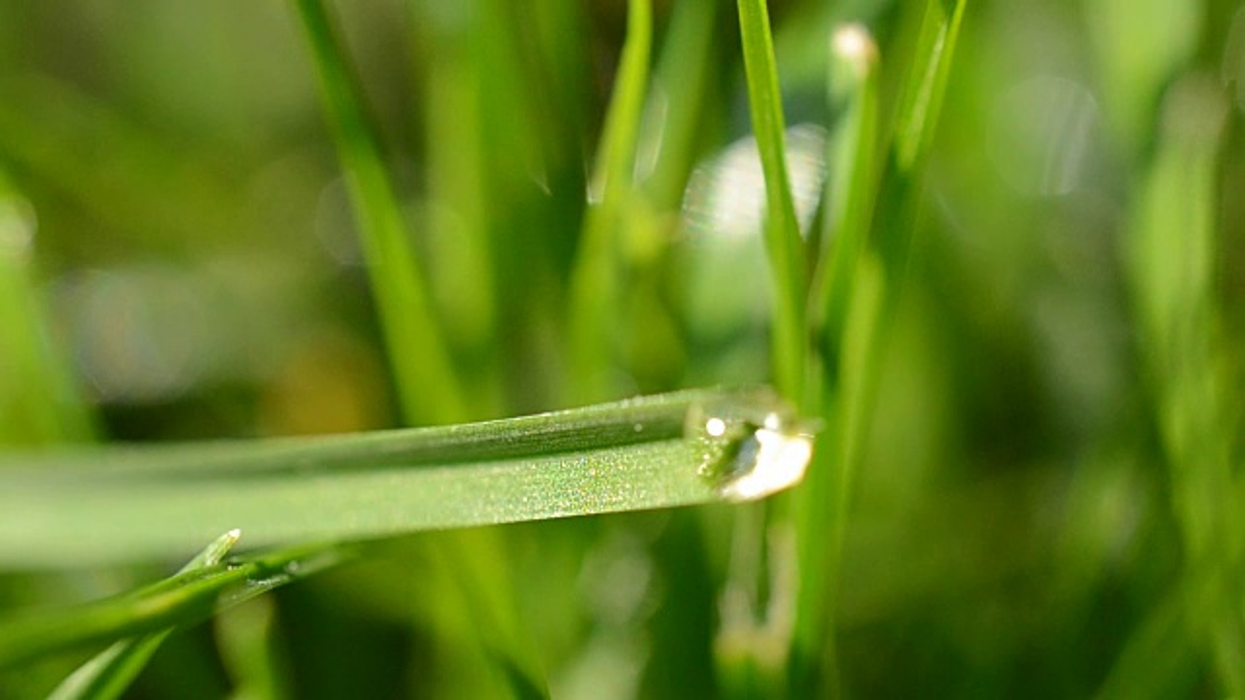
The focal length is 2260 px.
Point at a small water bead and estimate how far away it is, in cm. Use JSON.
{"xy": [749, 452], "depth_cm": 5.9}
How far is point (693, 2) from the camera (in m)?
0.082
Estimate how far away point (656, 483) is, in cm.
5.8
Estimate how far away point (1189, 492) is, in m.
0.075
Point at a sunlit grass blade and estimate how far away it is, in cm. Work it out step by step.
Position in the image: (833, 335)
Edge pixels: (810, 691), (856, 26)
Span in the image = √((856 - 810)² + (691 - 26)²) = 667 px
Actual span ≈ 1.9 cm
Depth = focal length × actual span / span in the image = 2260 × 1.9 / 667 = 6.4 cm
